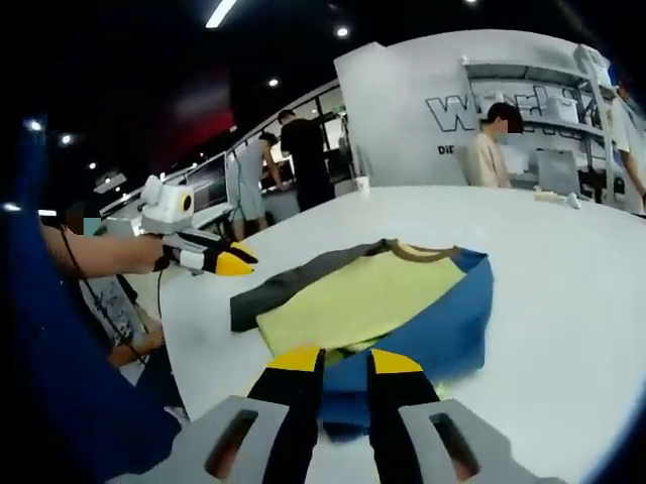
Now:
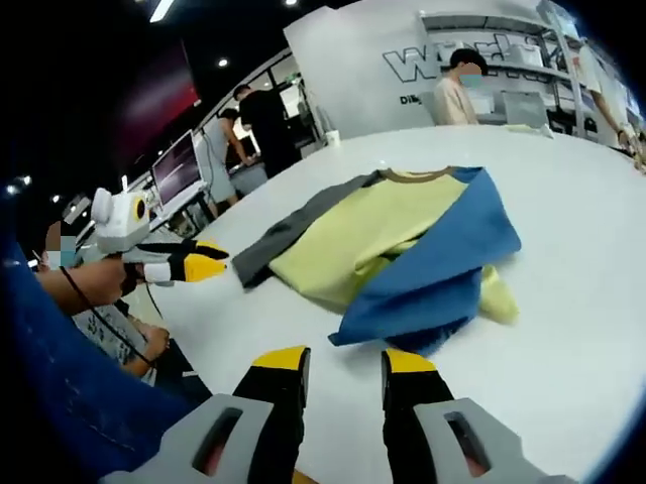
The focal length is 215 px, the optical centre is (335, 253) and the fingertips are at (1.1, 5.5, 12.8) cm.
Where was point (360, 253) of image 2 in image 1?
[328, 340]
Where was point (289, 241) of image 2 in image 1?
[279, 300]
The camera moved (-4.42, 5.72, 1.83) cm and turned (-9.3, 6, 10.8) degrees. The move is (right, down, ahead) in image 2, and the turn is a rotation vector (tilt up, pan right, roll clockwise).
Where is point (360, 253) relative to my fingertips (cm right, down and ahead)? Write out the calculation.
Same point in image 1: (328, 340)
Lens distortion: too large to triangulate
Depth ≈ 17.7 cm
Right of the camera = (x - centre x) * depth / focal length = (360 - 335) * 17.7 / 215 = 2.1 cm
Down from the camera = (y - centre y) * depth / focal length = (253 - 253) * 17.7 / 215 = 0.0 cm
From the fingertips = (right, down, depth) - fingertips = (2.1, 0.0, 17.7) - (1.1, 5.5, 12.8) = (1.0, -5.5, 4.9) cm
If I closed now, would that point be between the fingertips? no
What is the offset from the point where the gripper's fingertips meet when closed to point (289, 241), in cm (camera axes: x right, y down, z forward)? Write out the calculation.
Same point in image 1: (279, 300)
Lens distortion: too large to triangulate
Depth ≈ 29.9 cm
Right of the camera = (x - centre x) * depth / focal length = (289 - 335) * 29.9 / 215 = -6.4 cm
Down from the camera = (y - centre y) * depth / focal length = (241 - 253) * 29.9 / 215 = -1.7 cm
From the fingertips = (right, down, depth) - fingertips = (-6.4, -1.7, 29.9) - (1.1, 5.5, 12.8) = (-7.5, -7.2, 17.1) cm
If I closed now, would that point be between the fingertips? no
